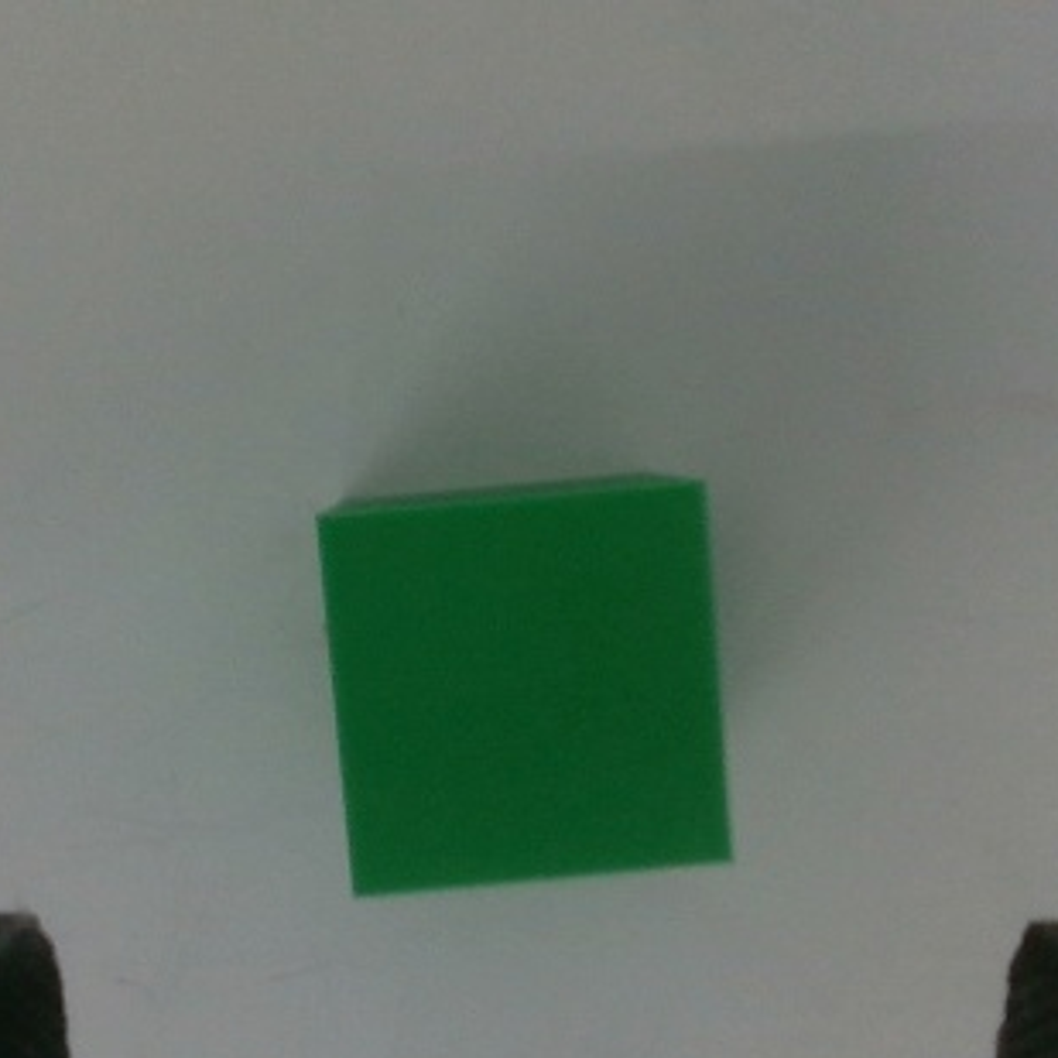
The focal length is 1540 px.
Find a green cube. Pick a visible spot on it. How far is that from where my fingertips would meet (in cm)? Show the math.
Where the fingertips would meet: at (522, 1042), depth ≈ 11.9 cm
Green cube: at (525, 689), depth ≈ 19.6 cm
Forward = object depth - fingertip depth = 19.6 - 11.9 = 7.7 cm
Right of the fingertips ≈ 0.5 cm
Down from the fingertips ≈ -2.4 cm
Distance = √(forward² + right² + down²) = √(7.7² + 0.5² + (-2.4)²) = 8.1 cm
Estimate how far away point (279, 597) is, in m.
0.246
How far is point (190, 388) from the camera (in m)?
0.243
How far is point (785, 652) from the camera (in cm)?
24.8
